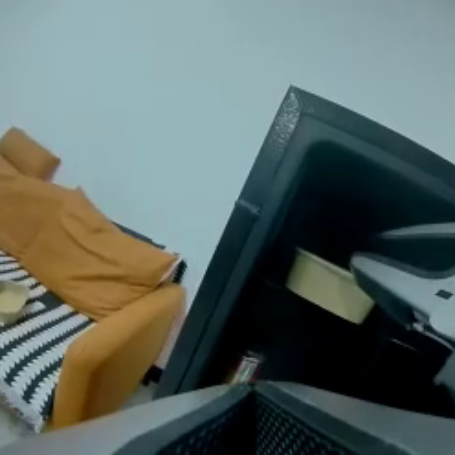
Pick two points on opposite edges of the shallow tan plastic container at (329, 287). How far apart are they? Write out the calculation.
Physical span ~ 10.2 cm
Edge pixels: (292, 267), (373, 308)
Span in pixels = sqrt((373 - 292)**2 + (308 - 267)**2) = 91 px
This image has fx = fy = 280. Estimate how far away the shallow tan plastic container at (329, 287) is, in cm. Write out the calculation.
Depth = focal length * physical span / span in pixels = 280 * 10.2 / 91 = 31.4 cm
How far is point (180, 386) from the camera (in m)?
0.250
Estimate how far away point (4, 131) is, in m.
1.130
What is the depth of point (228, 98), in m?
1.065
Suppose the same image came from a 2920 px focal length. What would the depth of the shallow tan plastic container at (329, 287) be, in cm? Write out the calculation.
Depth = focal length * physical span / span in pixels = 2920 * 10.2 / 91 = 327.3 cm
